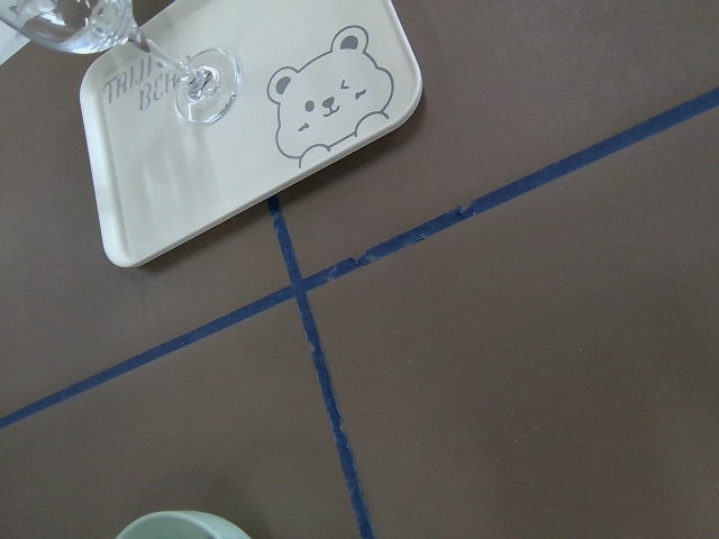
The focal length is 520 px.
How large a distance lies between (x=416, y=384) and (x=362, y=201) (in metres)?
0.13

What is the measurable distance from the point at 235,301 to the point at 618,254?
27.1 centimetres

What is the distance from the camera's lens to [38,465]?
1.530ft

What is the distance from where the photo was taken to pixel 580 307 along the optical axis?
0.30m

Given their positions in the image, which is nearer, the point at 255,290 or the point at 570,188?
the point at 570,188

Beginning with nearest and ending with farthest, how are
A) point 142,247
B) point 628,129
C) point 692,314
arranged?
point 692,314 < point 628,129 < point 142,247

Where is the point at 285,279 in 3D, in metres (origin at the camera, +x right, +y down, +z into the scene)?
(-0.056, 0.008, 0.390)

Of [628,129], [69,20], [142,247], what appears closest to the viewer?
[628,129]

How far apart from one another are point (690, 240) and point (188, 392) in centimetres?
35.9

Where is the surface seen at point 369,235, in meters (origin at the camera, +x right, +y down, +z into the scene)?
(0.006, -0.023, 0.367)

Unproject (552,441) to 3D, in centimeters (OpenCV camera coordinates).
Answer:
(11.0, 10.0, 29.8)

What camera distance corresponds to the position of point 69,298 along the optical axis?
0.49 meters

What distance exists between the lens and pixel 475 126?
0.35m

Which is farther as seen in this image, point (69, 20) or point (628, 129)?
point (69, 20)

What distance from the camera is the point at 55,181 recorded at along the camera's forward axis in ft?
1.71

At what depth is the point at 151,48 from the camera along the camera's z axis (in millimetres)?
394

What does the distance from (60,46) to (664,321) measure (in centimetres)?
40.9

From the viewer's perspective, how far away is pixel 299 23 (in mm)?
423

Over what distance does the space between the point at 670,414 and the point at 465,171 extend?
0.18 metres

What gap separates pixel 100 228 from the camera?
462 millimetres

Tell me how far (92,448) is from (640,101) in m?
0.49

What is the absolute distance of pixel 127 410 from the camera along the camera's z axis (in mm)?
433

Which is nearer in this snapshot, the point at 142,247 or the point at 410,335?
the point at 410,335
